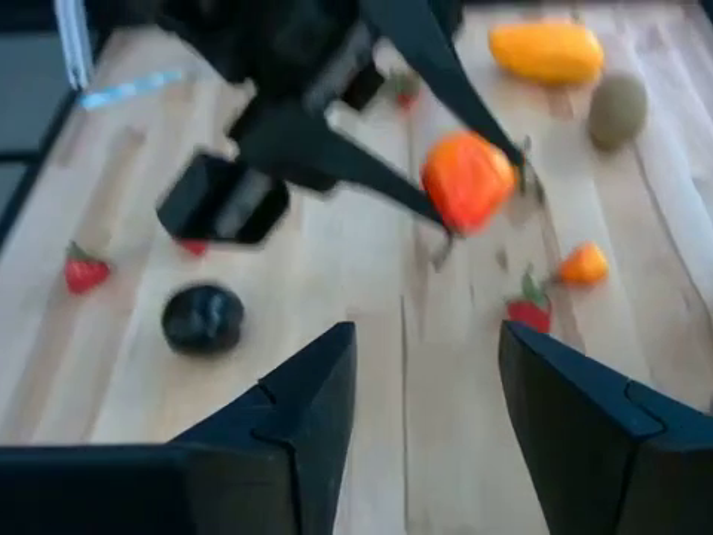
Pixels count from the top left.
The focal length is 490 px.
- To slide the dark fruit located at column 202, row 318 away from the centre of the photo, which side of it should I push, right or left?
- Right
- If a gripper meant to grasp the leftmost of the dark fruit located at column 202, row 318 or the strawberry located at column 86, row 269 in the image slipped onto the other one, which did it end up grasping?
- The dark fruit
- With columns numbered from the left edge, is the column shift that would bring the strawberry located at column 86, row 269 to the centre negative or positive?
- Positive
